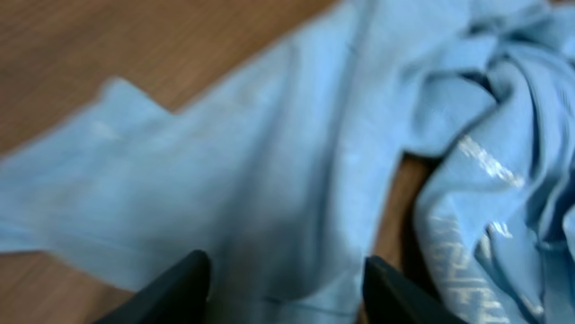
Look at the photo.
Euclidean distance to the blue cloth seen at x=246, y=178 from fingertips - 0.044 m
